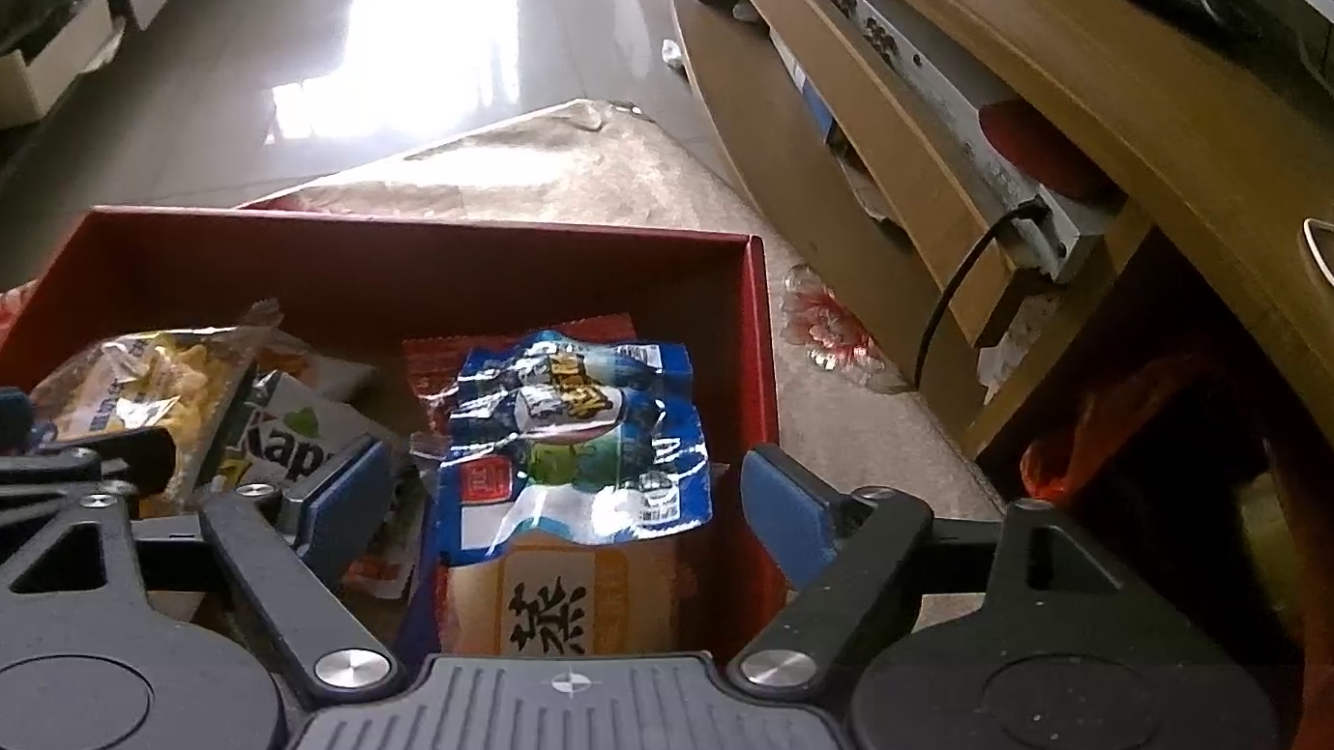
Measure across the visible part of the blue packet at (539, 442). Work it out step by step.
Actual size ≈ 6.6 cm
Edges: (444, 456), (698, 421)
Size in the image = √((698 - 444)² + (456 - 421)²) = 256 px
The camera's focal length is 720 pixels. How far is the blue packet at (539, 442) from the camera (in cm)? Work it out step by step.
Depth = focal length · actual size / size in the image = 720 · 6.6 / 256 = 18.6 cm
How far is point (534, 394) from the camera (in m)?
0.189
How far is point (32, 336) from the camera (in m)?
0.222
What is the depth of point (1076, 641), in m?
0.051
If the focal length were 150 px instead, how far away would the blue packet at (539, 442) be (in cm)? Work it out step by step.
Depth = focal length · actual size / size in the image = 150 · 6.6 / 256 = 3.9 cm
